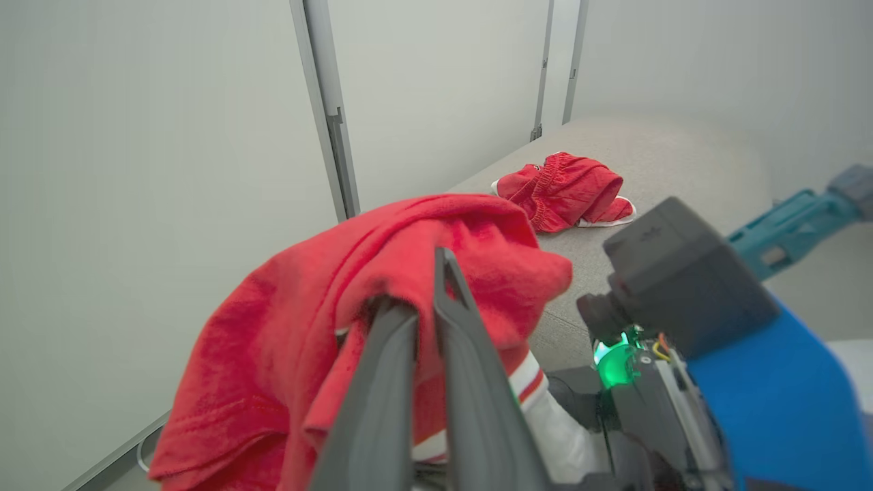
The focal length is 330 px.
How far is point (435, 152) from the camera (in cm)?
101.1
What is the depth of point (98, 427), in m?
0.499
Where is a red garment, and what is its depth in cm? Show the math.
Location: (565, 191)
Edge pixels: (557, 152), (570, 227)
Size in the image = √((570 − 557)² + (227 − 152)²) = 76 px
Actual size ≈ 11.4 cm
Depth = focal length × actual size / size in the image = 330 × 11.4 / 76 = 49.5 cm
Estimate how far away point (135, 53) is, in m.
0.416
